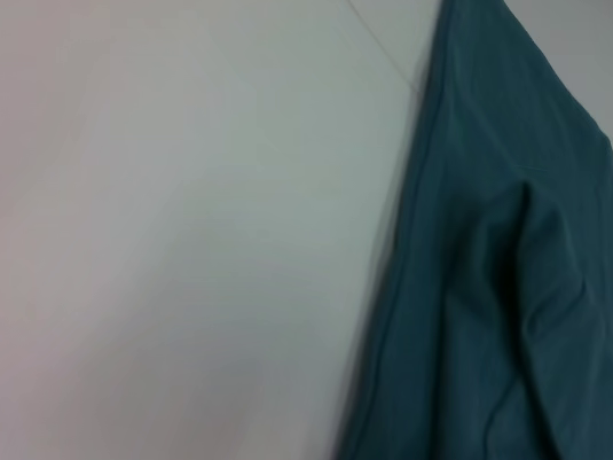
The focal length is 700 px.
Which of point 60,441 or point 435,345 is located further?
point 435,345

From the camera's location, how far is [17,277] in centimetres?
14.9

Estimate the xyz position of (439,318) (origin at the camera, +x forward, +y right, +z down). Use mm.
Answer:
(259, 49, 33)

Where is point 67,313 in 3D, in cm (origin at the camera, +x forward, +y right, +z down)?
(15.5, -5.2, 1.8)

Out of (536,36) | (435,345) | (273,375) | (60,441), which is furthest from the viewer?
(536,36)

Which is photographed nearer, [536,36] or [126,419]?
[126,419]

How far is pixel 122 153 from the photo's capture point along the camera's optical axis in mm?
181

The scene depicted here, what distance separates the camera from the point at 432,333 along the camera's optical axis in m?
0.252

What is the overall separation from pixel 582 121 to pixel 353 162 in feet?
0.959

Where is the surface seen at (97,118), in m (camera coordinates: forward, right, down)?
(0.179, -0.053, -0.028)

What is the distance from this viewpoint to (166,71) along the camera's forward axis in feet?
0.667

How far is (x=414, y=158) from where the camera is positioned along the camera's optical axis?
29.0 cm

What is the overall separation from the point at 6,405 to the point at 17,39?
86 millimetres

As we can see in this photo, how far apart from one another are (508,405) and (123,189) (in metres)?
0.166

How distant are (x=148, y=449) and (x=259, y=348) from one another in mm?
45

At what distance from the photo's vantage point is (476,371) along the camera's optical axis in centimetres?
25.7

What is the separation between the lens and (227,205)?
0.667 ft

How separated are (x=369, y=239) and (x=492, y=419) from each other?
0.255ft

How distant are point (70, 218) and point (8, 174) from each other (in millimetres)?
16

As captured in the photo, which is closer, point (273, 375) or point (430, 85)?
point (273, 375)

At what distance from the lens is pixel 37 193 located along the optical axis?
15.9cm

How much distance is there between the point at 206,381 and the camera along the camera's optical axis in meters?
0.176

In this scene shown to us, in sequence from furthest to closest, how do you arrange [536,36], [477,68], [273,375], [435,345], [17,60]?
[536,36]
[477,68]
[435,345]
[273,375]
[17,60]
